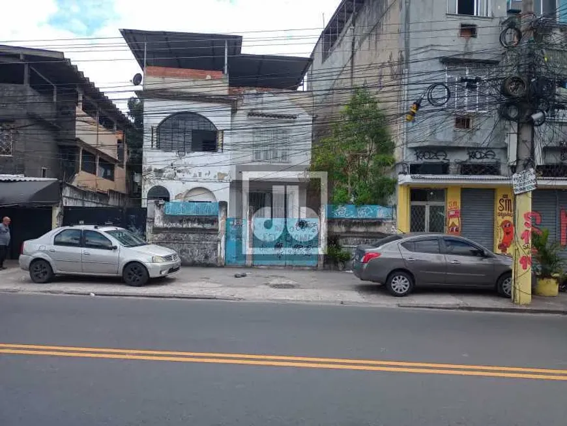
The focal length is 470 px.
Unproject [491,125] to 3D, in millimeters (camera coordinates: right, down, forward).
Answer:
(7411, -3118, 16609)

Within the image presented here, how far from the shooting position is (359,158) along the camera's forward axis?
18.8 meters

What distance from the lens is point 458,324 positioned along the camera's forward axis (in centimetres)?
830

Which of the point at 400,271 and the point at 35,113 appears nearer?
the point at 400,271

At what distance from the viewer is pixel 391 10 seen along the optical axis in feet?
60.7

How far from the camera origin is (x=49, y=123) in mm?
20766

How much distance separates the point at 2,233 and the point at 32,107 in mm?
8514

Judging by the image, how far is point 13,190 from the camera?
14906 millimetres

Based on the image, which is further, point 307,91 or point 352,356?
point 307,91

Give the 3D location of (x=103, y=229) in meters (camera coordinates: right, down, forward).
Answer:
(-4.67, 0.44, 12.06)

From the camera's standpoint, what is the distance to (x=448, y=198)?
16.8 meters

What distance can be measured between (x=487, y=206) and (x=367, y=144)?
510 cm

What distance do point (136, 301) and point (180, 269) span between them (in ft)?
15.3

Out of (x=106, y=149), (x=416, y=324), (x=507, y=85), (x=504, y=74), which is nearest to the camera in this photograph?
(x=416, y=324)

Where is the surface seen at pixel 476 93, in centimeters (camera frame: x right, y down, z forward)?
(679, -419, 1634)

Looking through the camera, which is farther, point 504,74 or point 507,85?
point 504,74

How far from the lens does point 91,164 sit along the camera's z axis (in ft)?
85.4

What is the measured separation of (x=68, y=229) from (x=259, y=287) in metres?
5.18

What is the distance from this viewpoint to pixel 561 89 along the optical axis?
650 inches

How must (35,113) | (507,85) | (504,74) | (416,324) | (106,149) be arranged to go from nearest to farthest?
(416,324)
(507,85)
(504,74)
(35,113)
(106,149)

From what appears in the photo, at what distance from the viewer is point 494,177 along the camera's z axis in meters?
15.8

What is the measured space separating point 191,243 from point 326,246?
14.8 ft

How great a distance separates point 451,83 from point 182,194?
12.4m
